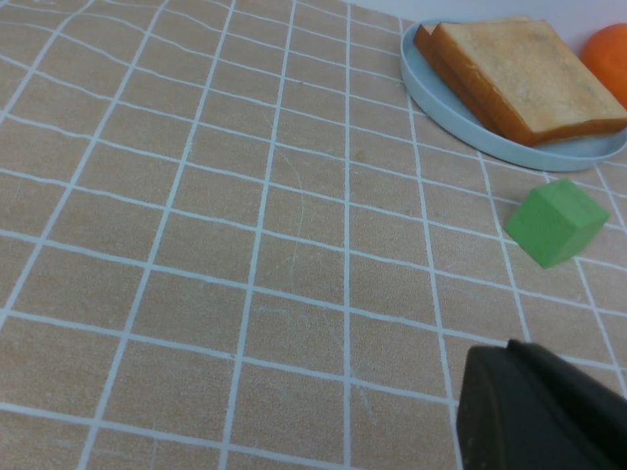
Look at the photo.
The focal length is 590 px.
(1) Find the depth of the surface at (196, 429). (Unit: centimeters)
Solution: 23.1 cm.
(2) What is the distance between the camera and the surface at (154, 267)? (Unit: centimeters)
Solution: 28.5 cm.
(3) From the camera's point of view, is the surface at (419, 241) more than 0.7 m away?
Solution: No.
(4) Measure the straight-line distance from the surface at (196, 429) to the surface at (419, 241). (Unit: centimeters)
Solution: 18.5 cm.
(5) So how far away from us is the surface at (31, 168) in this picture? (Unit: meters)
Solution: 0.308 m.
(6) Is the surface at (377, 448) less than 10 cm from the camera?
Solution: No.
